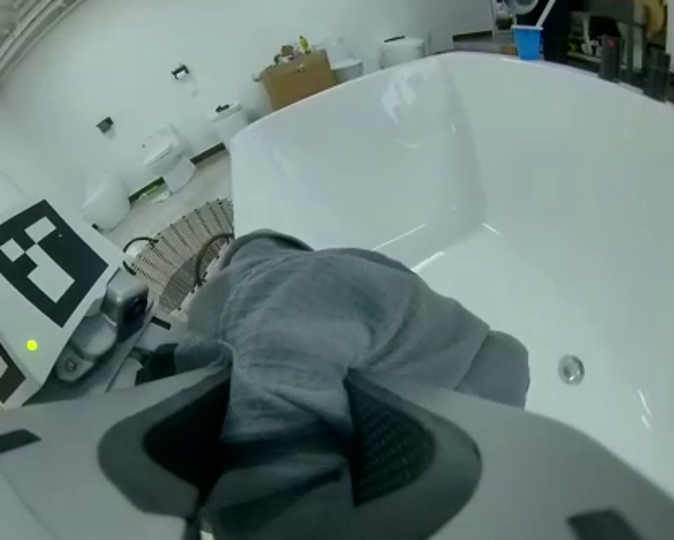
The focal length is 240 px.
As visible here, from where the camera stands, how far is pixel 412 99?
0.578 meters

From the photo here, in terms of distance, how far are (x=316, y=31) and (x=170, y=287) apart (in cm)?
310.0

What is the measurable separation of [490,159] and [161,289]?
103.9 cm

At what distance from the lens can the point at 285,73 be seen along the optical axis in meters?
1.704

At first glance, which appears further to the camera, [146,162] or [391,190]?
[146,162]

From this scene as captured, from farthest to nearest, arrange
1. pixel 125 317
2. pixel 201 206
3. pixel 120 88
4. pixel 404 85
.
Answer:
pixel 120 88 > pixel 201 206 > pixel 404 85 > pixel 125 317

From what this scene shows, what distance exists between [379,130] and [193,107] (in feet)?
9.116

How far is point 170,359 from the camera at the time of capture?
14.1 cm

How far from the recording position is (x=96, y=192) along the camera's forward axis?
6.111ft

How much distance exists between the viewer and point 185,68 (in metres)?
1.818

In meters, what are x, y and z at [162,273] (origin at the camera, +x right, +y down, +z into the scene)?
(-0.544, 0.018, 0.652)

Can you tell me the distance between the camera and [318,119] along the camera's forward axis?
542 millimetres

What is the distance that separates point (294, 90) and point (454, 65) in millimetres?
1788

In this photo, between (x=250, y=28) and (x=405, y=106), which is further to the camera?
(x=250, y=28)

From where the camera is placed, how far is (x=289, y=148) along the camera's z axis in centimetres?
54.2

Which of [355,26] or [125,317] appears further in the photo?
[355,26]

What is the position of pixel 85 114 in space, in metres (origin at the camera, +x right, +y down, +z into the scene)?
(-2.866, -1.811, 1.586)

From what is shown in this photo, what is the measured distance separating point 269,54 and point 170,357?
3183 millimetres

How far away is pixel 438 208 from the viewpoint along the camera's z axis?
2.293 feet

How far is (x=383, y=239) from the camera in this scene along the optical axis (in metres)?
0.689

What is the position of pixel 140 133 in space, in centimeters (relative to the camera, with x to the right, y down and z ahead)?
(-229.6, -162.5, 206.5)

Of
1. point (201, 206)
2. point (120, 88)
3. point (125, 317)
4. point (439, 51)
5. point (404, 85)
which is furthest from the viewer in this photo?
point (439, 51)

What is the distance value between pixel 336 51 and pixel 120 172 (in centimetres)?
305.8
